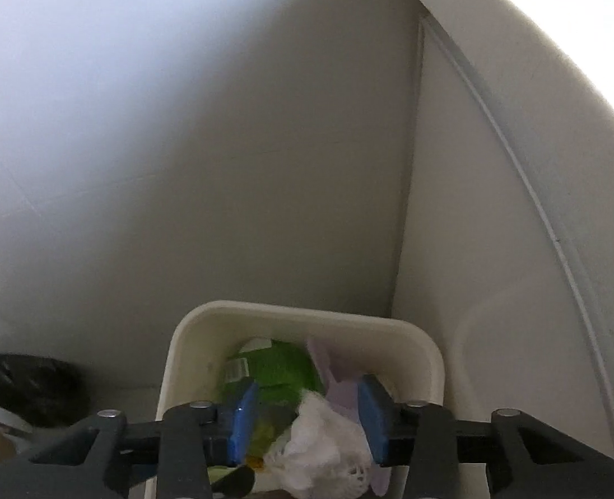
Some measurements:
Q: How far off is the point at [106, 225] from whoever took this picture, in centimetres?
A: approx. 36.2cm
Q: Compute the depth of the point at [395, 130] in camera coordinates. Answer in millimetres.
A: approx. 277mm
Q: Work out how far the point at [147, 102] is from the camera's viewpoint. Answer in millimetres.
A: approx. 263mm
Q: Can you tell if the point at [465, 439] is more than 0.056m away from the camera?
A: yes
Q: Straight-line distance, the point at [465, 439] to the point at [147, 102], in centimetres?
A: approx. 27.5cm
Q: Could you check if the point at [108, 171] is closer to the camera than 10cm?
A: no
